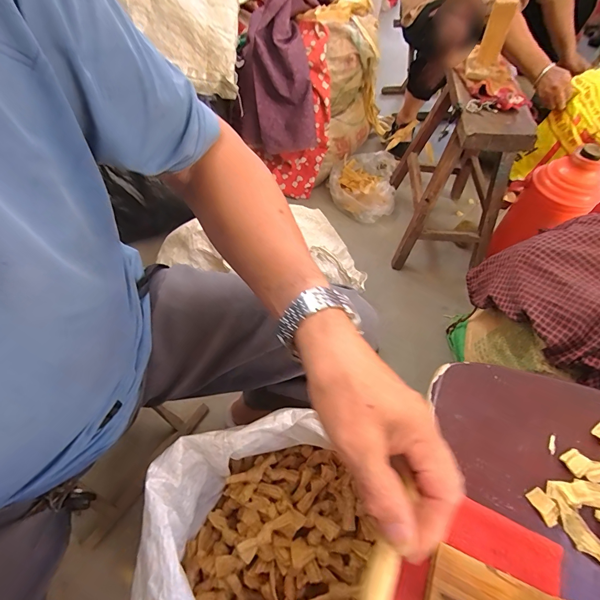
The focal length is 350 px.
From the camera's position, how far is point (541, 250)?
0.61 meters

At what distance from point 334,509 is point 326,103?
1.03m

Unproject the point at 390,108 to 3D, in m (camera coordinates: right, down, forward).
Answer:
(0.440, -0.934, 1.702)

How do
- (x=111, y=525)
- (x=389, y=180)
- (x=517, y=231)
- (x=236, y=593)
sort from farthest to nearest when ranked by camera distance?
(x=389, y=180)
(x=517, y=231)
(x=111, y=525)
(x=236, y=593)

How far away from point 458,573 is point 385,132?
1.44m

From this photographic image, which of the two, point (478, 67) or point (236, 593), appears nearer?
point (236, 593)

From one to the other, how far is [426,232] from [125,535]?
3.208 feet

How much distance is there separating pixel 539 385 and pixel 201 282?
1.339 ft

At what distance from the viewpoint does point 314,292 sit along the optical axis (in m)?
0.25

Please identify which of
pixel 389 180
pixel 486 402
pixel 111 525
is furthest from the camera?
pixel 389 180

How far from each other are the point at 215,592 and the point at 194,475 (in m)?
0.15

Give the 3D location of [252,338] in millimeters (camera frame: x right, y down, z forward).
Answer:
(-58, 46, 422)

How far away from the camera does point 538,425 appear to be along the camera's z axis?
362 millimetres

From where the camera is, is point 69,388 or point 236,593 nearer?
point 69,388

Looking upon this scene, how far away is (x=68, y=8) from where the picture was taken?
19.1cm

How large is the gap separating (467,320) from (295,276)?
0.73m

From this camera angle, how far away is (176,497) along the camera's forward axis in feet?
1.39

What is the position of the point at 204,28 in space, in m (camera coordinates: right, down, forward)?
(-0.209, -0.597, 0.768)

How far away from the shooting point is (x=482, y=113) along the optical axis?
74.7cm

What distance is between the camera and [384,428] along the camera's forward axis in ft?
0.68

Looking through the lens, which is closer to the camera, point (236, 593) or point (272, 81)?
point (236, 593)

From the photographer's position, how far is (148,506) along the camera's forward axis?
0.37m

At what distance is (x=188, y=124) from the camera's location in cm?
28.0
